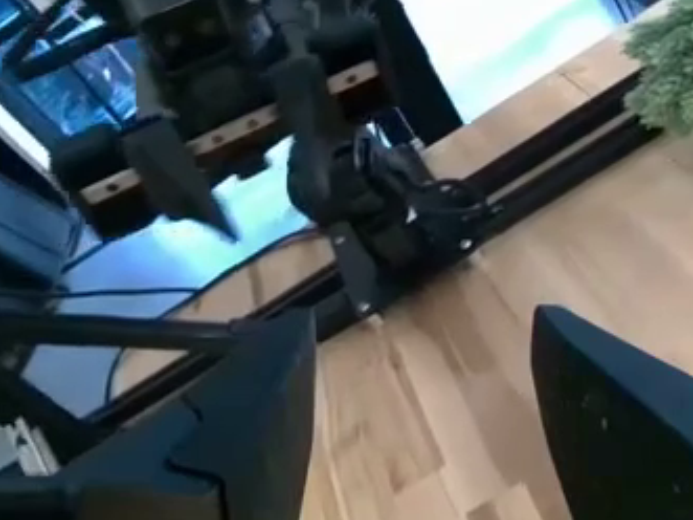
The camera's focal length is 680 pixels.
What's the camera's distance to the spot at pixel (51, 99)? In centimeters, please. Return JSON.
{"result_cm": 336.1}

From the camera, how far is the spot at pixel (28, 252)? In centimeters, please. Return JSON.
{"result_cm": 306.1}

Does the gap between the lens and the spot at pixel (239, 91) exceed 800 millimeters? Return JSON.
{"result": false}

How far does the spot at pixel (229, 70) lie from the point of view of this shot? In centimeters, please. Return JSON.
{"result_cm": 36.1}

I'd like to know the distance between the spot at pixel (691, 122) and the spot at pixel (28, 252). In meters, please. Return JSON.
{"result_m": 3.068}

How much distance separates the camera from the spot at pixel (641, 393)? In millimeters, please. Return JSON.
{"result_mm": 74}

